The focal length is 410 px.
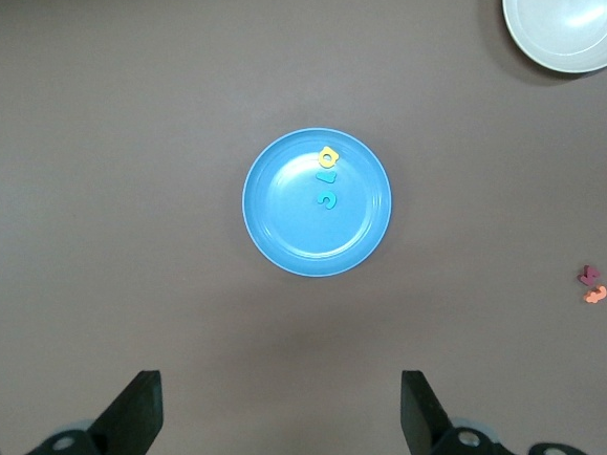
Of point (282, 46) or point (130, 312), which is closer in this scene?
point (282, 46)

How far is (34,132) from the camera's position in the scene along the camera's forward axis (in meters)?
0.554

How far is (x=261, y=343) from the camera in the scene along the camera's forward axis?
58.6 cm

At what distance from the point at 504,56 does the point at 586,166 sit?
0.625 feet

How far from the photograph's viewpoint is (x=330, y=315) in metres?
0.581

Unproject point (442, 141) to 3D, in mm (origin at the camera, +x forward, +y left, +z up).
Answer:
(552, -191, 118)

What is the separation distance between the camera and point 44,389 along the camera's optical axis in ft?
1.957

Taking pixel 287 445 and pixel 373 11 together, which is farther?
pixel 287 445

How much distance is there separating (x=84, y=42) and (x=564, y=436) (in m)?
0.886

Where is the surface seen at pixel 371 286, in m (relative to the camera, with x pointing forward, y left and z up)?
(0.576, -0.097, -0.084)

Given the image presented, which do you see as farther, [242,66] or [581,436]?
[581,436]

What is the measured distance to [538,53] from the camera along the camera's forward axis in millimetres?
524

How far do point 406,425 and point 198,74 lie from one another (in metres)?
0.517

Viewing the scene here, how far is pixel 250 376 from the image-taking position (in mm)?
592

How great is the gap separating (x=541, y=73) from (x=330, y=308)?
17.01 inches

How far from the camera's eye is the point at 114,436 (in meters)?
0.115

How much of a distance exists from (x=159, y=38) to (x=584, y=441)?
84.1 cm

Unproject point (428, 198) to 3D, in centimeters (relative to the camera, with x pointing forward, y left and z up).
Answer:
(56.1, -17.3, 4.0)

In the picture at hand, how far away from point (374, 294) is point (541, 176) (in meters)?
0.283

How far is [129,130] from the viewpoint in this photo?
0.553 metres

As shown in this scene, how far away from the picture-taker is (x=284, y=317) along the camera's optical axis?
58.2 centimetres
